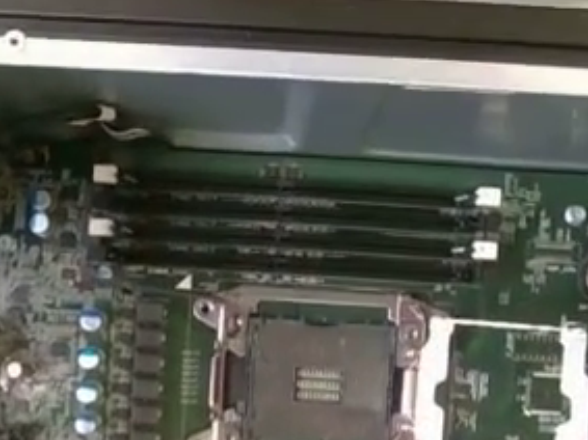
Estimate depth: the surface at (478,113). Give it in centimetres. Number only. 25.9
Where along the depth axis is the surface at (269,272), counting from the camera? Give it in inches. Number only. 13.0
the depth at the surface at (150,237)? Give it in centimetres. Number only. 32.9
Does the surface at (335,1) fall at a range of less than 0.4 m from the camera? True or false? True.
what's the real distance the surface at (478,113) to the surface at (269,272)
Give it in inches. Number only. 4.4
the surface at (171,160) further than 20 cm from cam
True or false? True.
